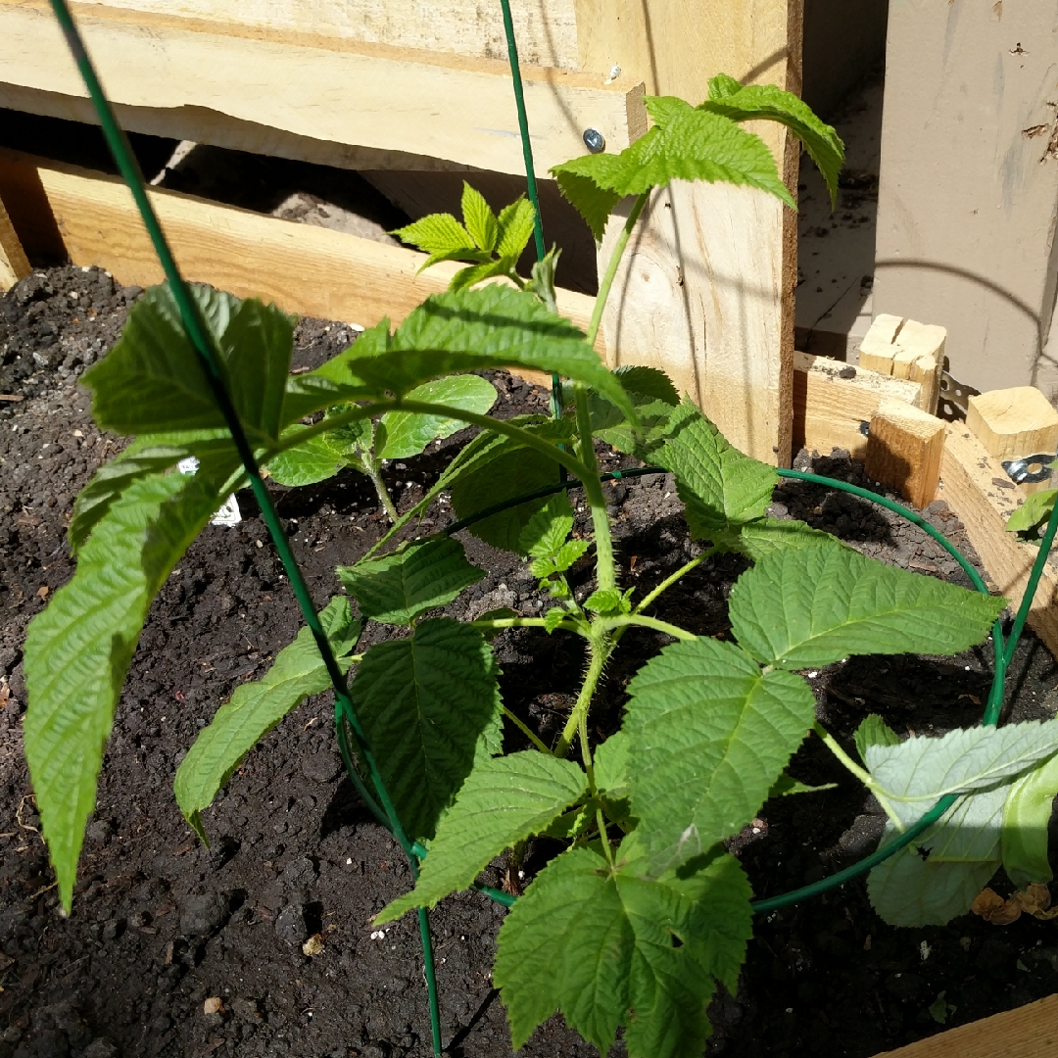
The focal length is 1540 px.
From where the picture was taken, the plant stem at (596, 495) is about 59cm away.
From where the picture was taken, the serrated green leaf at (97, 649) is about 47cm away.
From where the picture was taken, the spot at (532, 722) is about 81cm away.
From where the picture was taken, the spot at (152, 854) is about 79cm away.
